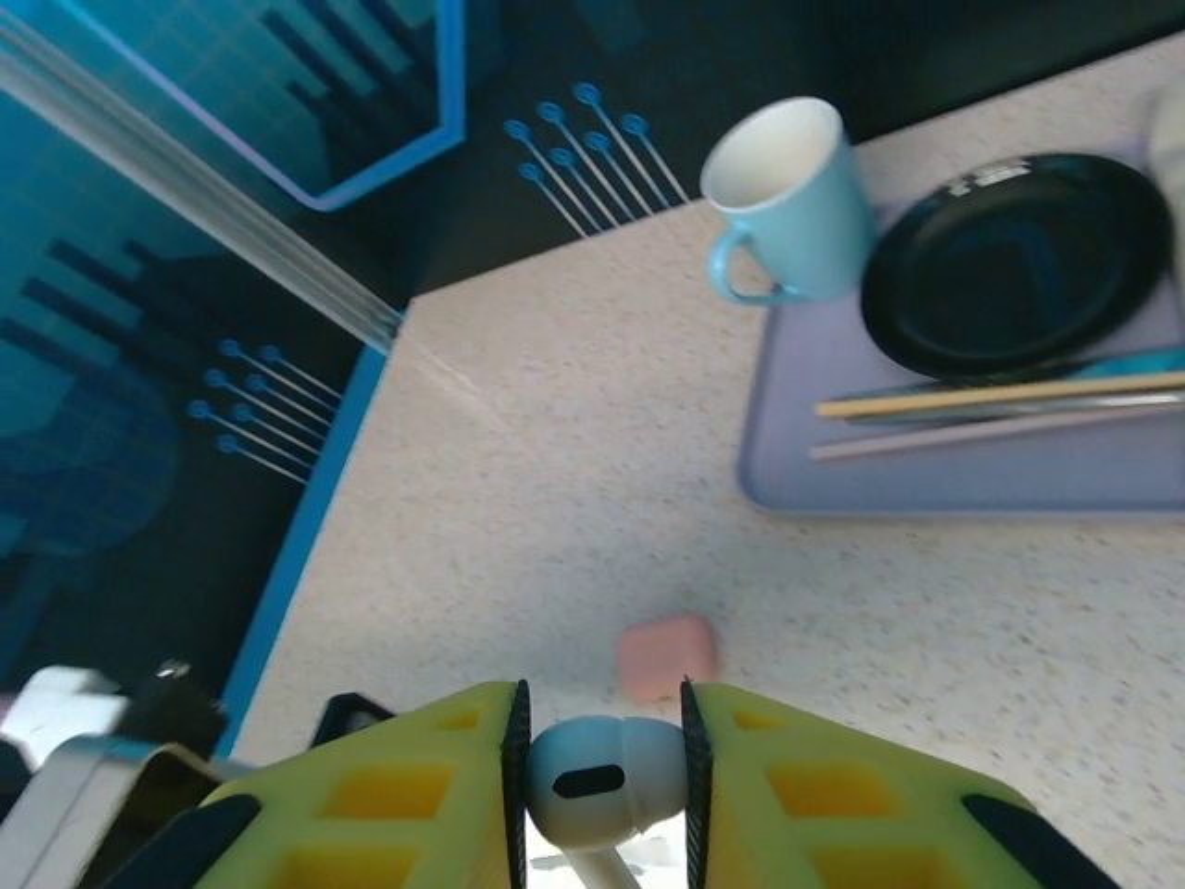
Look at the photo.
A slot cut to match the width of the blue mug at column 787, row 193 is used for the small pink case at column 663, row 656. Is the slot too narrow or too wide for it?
too wide
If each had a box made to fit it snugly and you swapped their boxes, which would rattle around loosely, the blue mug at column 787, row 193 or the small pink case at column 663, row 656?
the small pink case
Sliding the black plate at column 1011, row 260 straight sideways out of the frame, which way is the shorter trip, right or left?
right
